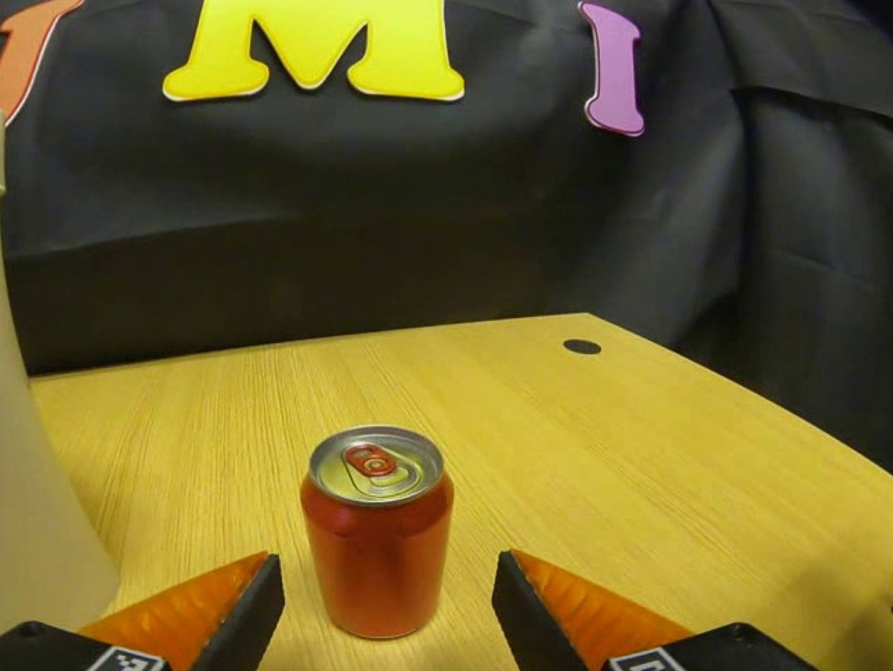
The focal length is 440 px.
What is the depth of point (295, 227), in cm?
46.1
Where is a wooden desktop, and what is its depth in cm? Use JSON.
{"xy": [624, 458], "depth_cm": 32.9}
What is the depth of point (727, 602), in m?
0.186
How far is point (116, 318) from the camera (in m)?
0.446
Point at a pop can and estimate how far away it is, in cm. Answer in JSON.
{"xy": [376, 530], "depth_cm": 14.9}
